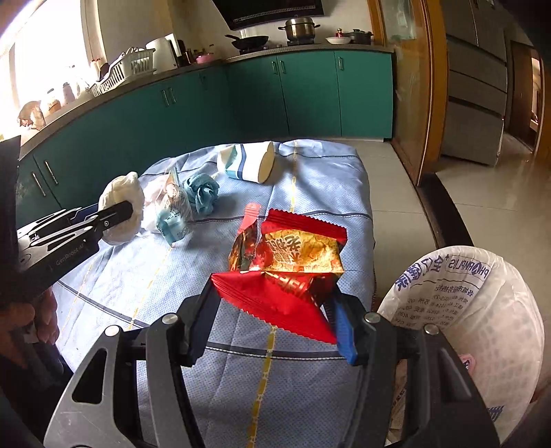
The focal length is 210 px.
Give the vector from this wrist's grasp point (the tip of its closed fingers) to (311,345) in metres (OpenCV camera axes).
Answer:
(0.030, 0.063, 0.022)

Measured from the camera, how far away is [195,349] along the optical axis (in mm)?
64

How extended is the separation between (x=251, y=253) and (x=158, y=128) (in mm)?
1042

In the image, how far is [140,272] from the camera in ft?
0.79

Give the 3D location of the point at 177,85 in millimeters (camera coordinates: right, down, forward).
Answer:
(-535, -770, 911)

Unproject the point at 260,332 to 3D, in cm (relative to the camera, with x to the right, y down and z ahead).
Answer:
(-1.0, 9.4, 16.7)

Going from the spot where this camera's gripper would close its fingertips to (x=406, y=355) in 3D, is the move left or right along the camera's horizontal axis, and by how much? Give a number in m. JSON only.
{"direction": "right", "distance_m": 0.049}

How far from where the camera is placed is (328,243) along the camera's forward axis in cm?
11.4

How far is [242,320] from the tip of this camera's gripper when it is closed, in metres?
0.08

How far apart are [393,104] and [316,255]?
1712 mm

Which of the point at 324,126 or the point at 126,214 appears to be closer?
the point at 126,214

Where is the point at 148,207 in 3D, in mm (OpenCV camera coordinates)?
(-185, -24, 277)

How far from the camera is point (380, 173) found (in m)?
1.17

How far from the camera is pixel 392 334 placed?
6.0 cm

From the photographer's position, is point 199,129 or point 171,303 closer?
point 171,303

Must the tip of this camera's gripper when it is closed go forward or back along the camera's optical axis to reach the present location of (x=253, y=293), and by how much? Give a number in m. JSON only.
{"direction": "back", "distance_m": 0.031}

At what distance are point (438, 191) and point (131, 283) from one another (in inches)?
54.86

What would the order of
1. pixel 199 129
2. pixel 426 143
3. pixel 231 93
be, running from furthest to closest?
1. pixel 231 93
2. pixel 199 129
3. pixel 426 143

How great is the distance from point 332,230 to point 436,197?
1.20 metres

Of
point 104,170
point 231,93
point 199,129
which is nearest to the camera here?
point 104,170

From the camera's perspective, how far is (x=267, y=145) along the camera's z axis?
0.34 metres

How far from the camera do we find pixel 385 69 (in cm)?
106.1

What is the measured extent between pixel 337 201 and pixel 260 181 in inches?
4.95

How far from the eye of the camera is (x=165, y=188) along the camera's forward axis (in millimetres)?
259

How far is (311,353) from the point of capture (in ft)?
0.48

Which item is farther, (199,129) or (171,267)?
(199,129)

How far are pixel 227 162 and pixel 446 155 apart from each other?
179.3 centimetres
